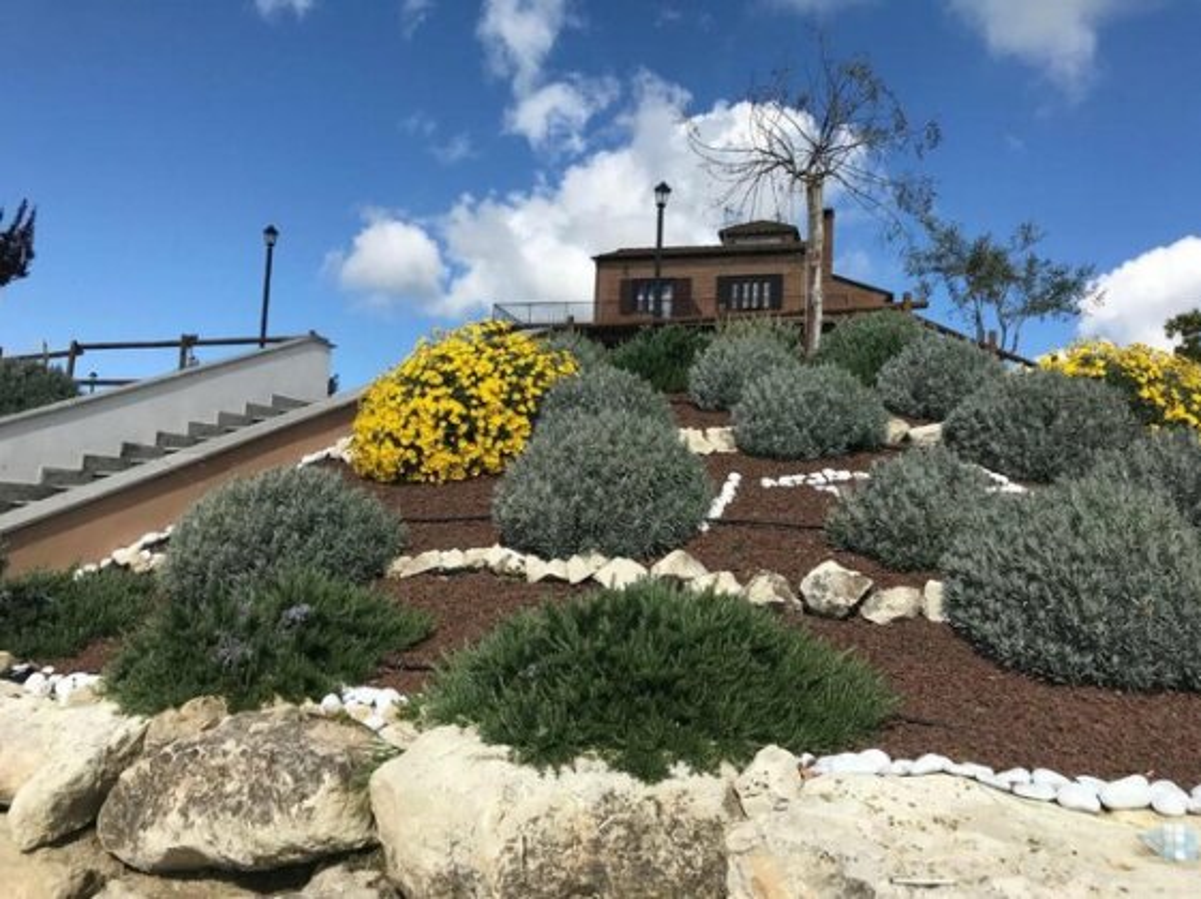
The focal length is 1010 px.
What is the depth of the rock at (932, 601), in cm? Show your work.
Edges: (932, 579), (935, 623)
Real size ≈ 23.3 cm
Size in the image = √((935 - 932)² + (623 - 579)²) = 44 px
Depth = focal length × real size / size in the image = 1010 × 23.3 / 44 = 534.8 cm
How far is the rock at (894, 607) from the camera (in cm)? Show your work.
Edges: (859, 612), (922, 598)
Real size ≈ 34.6 cm
Size in the image = √((922 - 859)² + (612 - 598)²) = 65 px
Depth = focal length × real size / size in the image = 1010 × 34.6 / 65 = 537.6 cm
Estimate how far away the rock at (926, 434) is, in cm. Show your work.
Edges: (905, 437), (942, 433)
Real size ≈ 33.0 cm
Size in the image = √((942 - 905)² + (437 - 433)²) = 37 px
Depth = focal length × real size / size in the image = 1010 × 33.0 / 37 = 900.8 cm
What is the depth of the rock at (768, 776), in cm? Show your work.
Edges: (734, 789), (801, 763)
Real size ≈ 24.0 cm
Size in the image = √((801 - 734)² + (789 - 763)²) = 72 px
Depth = focal length × real size / size in the image = 1010 × 24.0 / 72 = 336.7 cm
